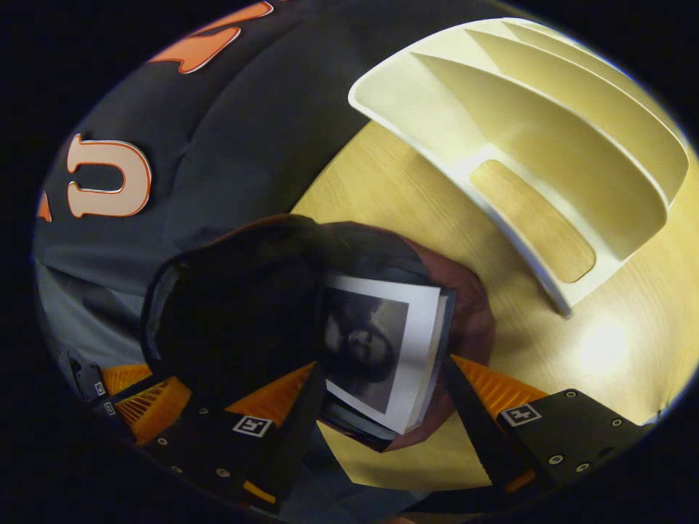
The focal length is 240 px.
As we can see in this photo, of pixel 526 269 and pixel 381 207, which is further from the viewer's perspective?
pixel 381 207

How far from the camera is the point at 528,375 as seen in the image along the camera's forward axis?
0.161 m

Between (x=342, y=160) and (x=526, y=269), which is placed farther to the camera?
(x=342, y=160)

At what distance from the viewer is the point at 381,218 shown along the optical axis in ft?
1.154

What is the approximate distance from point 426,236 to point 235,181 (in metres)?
0.361

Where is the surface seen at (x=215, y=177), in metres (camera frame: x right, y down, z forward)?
(-0.253, -0.176, 0.358)

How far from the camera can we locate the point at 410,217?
1.030 feet

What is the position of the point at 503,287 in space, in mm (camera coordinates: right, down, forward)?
(162, 30, 209)

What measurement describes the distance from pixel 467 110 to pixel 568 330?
275 millimetres

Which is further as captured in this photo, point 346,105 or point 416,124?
point 346,105

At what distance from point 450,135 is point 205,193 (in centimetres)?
41.3

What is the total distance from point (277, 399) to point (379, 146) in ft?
1.483

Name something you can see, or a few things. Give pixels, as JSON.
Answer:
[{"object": "light wooden table", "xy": [635, 348]}, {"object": "cream plastic slotted bookshelf", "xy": [561, 146]}]

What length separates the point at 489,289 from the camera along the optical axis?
22.0 centimetres

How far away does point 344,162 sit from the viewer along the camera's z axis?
1.499 feet

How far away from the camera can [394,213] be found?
0.336m

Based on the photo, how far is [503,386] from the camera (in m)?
0.082

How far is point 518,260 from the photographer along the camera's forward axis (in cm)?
20.2
